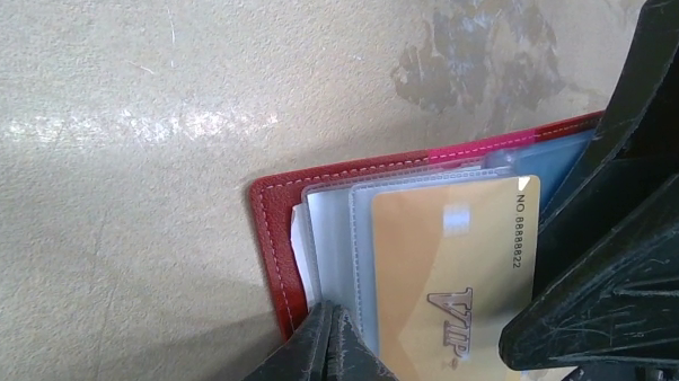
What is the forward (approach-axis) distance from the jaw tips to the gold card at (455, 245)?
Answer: 1.3 centimetres
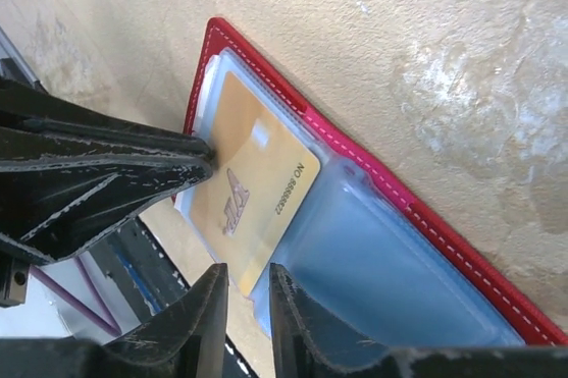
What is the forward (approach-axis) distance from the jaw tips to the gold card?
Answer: 2.9 centimetres
